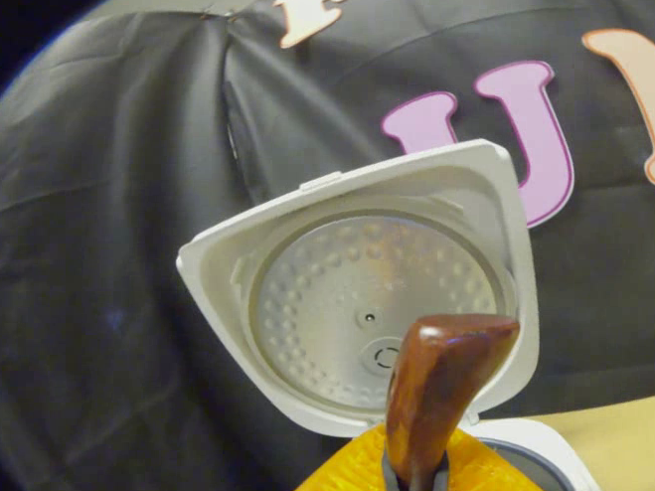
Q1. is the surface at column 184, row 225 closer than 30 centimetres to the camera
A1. No

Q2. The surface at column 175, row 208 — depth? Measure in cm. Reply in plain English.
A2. 52.1 centimetres, roughly.

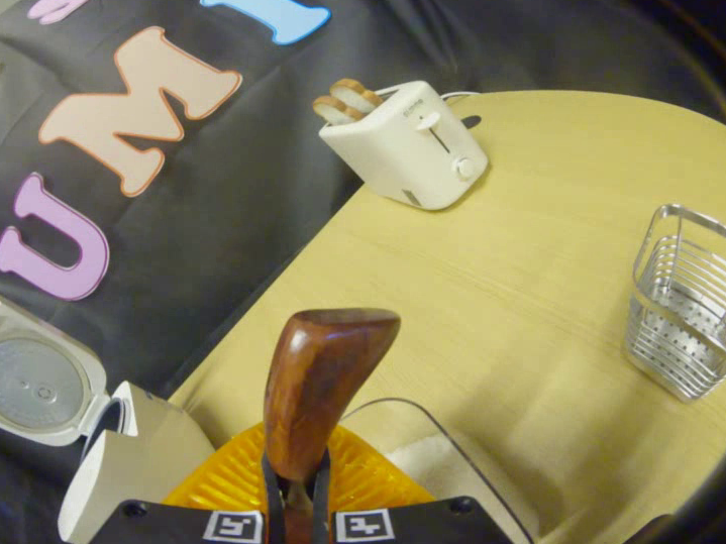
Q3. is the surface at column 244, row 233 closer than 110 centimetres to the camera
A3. Yes

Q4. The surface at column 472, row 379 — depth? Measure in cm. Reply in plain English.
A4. 27.2 centimetres, roughly.

